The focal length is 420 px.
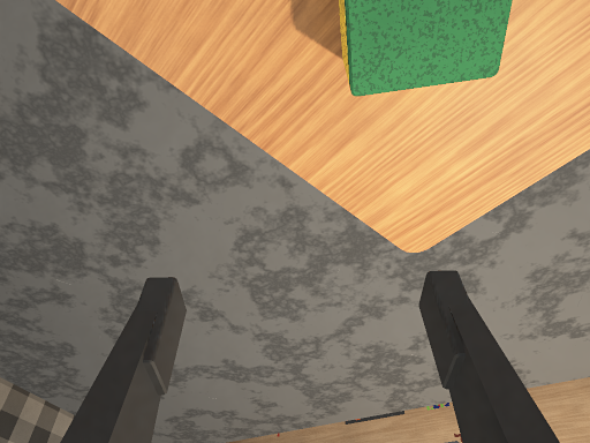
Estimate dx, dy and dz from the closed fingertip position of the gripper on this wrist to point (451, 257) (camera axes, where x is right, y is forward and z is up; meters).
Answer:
(0.112, 0.186, -0.006)

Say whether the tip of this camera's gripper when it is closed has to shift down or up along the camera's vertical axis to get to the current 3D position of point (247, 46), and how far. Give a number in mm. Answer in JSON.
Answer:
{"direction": "up", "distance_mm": 103}

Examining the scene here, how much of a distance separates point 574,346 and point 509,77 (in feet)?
1.010

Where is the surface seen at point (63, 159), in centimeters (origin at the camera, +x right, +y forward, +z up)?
(-13.3, 24.1, 3.5)

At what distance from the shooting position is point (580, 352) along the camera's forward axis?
404mm

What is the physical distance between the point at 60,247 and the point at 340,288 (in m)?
0.205

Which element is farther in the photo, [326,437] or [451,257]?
[326,437]

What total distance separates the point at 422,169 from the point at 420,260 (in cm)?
8.4

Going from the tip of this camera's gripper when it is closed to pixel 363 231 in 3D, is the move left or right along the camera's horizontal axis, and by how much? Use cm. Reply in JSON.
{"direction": "right", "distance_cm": 4.5}

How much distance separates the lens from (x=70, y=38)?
7.66 inches

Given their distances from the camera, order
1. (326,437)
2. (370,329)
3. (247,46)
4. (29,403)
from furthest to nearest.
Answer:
(326,437) → (29,403) → (370,329) → (247,46)

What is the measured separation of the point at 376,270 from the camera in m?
0.314

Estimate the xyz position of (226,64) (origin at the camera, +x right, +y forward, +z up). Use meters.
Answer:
(-0.033, 0.204, 0.077)

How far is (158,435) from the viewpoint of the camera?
0.529 m

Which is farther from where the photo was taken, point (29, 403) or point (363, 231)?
point (29, 403)

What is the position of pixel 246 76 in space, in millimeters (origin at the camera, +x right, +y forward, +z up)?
(-24, 209, 72)

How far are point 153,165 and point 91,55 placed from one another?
2.59 inches

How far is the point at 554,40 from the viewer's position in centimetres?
19.9

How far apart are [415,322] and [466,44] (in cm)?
25.7

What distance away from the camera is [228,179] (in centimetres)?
25.3

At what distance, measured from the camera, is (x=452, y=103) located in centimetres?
22.1

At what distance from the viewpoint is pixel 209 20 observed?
0.190m

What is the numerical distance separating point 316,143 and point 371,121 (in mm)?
33

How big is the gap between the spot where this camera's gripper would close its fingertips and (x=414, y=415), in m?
0.492

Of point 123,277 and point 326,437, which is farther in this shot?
point 326,437

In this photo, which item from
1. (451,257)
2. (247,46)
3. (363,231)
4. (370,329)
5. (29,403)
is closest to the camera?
(247,46)

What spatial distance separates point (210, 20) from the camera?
0.623 ft
